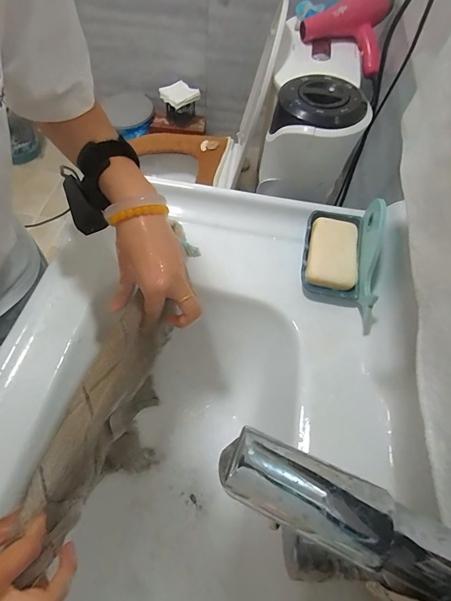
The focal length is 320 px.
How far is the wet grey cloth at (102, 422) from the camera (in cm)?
36.3
